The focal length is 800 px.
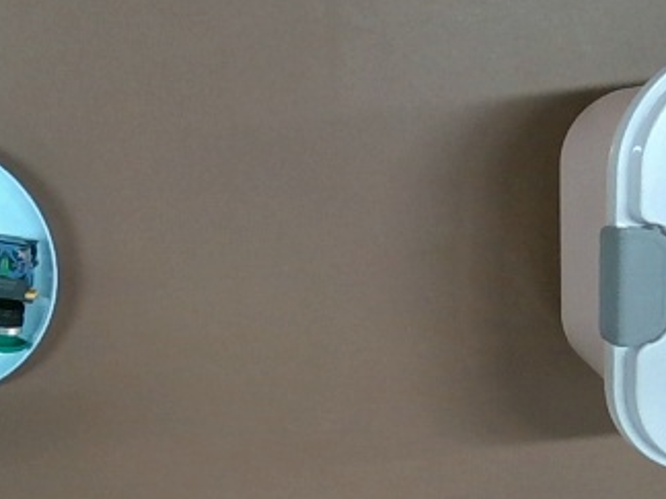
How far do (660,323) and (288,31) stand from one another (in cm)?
29.1

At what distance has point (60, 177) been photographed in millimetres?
537

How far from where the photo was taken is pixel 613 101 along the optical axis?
1.650 feet

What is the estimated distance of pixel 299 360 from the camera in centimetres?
58.4

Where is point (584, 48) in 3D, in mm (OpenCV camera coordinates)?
(166, -134, 574)

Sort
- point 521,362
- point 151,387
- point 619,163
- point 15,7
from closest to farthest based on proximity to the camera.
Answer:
point 619,163, point 15,7, point 151,387, point 521,362

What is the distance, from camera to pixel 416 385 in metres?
0.60

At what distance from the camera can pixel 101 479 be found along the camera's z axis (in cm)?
57.8

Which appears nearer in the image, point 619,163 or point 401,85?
point 619,163

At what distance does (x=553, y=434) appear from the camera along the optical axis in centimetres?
62.2

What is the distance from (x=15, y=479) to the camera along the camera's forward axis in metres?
0.57

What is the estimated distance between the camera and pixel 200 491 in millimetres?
591

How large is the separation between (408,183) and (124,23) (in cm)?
22.1

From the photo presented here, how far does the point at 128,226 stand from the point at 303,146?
0.438 feet

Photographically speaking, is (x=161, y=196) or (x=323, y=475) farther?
(x=323, y=475)

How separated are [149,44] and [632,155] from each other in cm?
30.4

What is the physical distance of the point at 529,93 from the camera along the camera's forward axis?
57.4 cm

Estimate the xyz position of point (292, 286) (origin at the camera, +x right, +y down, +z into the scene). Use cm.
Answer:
(-3.0, 2.7, 57.4)

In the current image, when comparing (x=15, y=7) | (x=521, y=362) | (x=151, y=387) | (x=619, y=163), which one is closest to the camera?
(x=619, y=163)

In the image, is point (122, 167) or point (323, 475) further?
point (323, 475)

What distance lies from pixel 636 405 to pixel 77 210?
0.37 m

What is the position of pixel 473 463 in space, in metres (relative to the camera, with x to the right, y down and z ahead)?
(0.106, 0.165, 0.617)

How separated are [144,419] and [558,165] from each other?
13.69 inches
